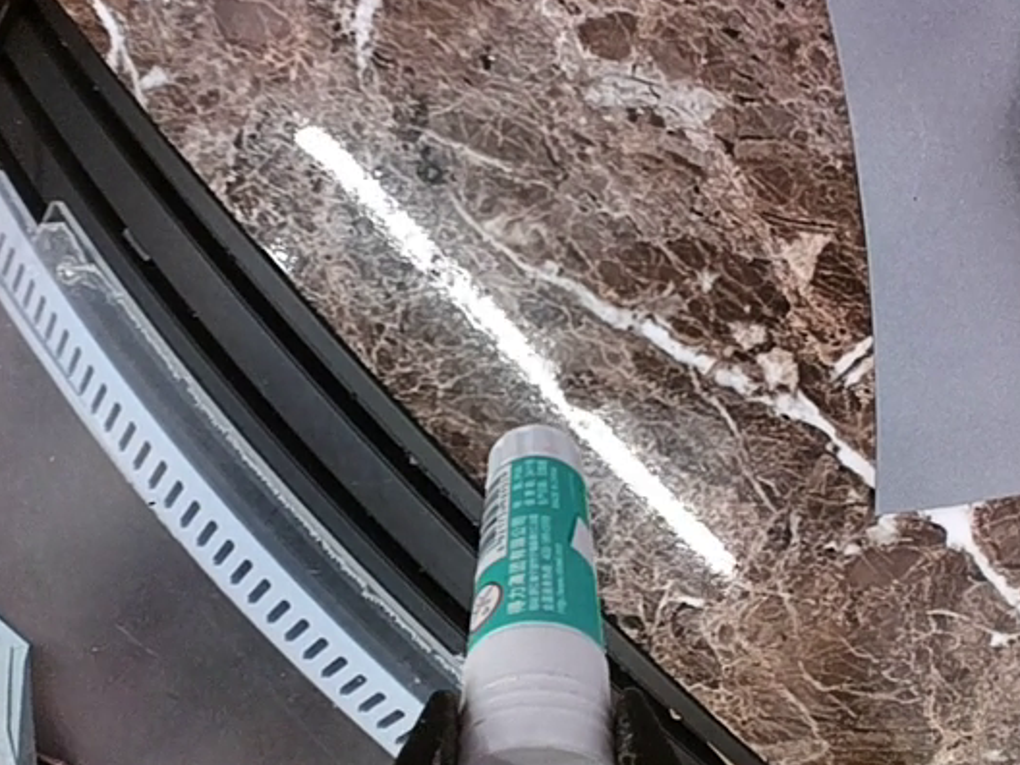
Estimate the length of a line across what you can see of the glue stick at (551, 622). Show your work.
Physical span ≈ 2.1 cm
Opposite edges: (472, 622), (601, 622)
Span in pixels = 601 - 472 = 129 px
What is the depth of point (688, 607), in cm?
21.1
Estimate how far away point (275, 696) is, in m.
0.263
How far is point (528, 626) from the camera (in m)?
0.098
